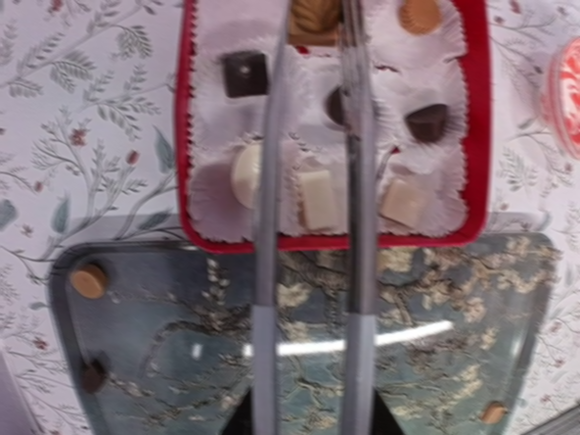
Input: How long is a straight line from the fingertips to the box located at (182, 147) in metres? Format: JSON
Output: {"result_m": 0.143}
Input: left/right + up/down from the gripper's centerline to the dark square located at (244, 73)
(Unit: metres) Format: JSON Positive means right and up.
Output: {"right_m": -0.042, "up_m": 0.093}
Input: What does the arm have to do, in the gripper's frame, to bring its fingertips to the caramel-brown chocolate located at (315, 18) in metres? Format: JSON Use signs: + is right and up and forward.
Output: {"right_m": 0.001, "up_m": 0.110, "forward_m": 0.060}
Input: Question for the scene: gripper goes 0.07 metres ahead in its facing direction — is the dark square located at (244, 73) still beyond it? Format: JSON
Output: {"result": true}
